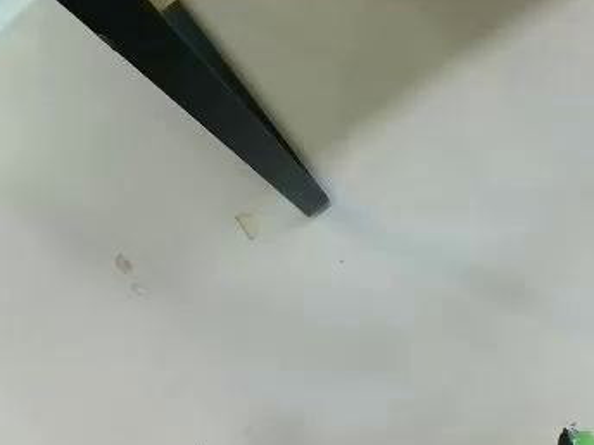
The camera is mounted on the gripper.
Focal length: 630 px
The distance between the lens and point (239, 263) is 262 mm.
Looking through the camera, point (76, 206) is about 288 mm away.
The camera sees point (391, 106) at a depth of 261 mm.
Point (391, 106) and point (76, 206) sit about 153 mm from each other.
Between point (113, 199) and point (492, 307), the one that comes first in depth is point (492, 307).
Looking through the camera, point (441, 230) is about 244 mm away.
